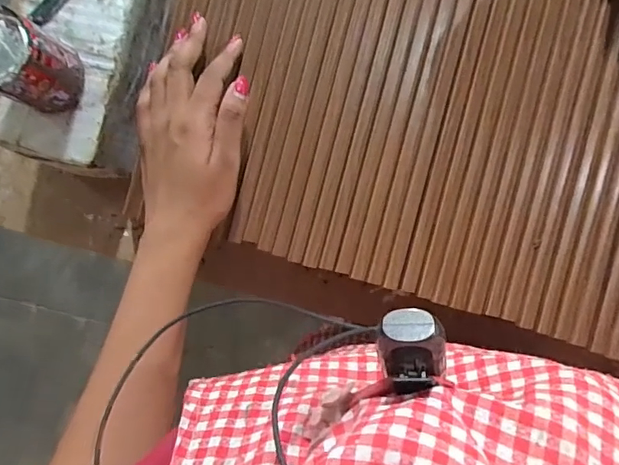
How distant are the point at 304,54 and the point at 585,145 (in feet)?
0.776

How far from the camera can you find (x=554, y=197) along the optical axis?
0.377 metres

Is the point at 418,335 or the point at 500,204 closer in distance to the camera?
the point at 418,335

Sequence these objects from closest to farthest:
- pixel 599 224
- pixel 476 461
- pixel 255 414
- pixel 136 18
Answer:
pixel 476 461
pixel 255 414
pixel 599 224
pixel 136 18

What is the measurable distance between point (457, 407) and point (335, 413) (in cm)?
4.9

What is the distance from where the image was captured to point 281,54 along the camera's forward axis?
40.5cm

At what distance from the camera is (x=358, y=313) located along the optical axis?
0.501 meters

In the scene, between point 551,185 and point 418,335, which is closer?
point 418,335

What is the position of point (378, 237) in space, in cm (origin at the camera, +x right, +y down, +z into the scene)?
(5.6, 0.4, 39.4)

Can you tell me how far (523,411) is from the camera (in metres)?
0.179

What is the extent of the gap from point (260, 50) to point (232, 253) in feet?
0.691

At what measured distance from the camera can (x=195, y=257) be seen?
37.7 cm

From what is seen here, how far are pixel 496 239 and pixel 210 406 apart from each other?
0.260 m

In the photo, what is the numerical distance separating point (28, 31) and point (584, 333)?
49.2cm

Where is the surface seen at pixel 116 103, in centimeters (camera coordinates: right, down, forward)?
(-18.1, -12.1, 44.5)

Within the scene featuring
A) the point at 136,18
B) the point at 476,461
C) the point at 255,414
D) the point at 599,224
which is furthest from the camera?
the point at 136,18

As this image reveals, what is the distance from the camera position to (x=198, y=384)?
0.249m

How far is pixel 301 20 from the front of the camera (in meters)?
0.402

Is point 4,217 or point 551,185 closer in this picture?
point 551,185

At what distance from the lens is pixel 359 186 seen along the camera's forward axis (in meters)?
0.396

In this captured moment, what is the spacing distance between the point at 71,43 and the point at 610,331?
0.519m

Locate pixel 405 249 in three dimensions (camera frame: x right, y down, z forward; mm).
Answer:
(78, 13, 391)

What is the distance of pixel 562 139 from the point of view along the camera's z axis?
376 mm
